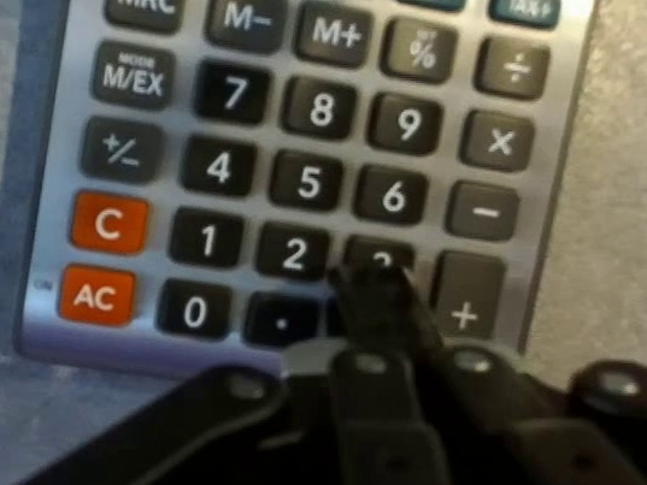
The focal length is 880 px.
(1) Please report the distance between the lens and the calculator located at (264, 134). Roughly is fine. Don't use digits.
Solution: seventeen centimetres
(2) For this image, is the spot at (490, 113) less than 14 centimetres away from the camera? Answer yes or no.
Solution: no
(3) Estimate the distance between the camera and the spot at (422, 101). Roughly is fine. Don't use digits.
Solution: seventeen centimetres
(4) Along the viewing direction, how far away is the spot at (450, 46)? Roughly is fine. Don't use digits.
Solution: seventeen centimetres
